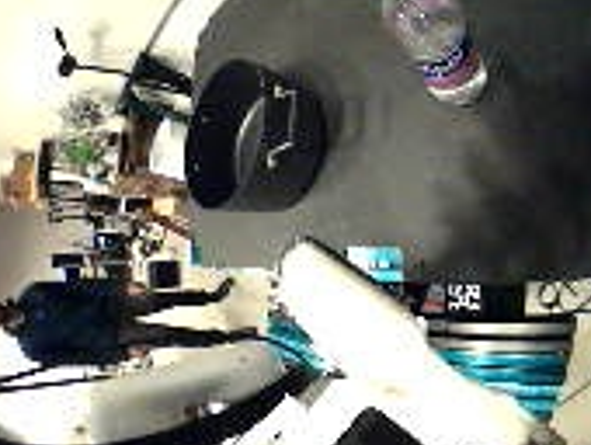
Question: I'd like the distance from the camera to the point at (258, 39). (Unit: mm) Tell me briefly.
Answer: Its depth is about 591 millimeters.

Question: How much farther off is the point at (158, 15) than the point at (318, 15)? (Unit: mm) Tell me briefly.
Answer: The point at (158, 15) is farther by 304 millimeters.

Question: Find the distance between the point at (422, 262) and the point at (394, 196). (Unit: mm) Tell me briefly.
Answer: approx 97 millimeters

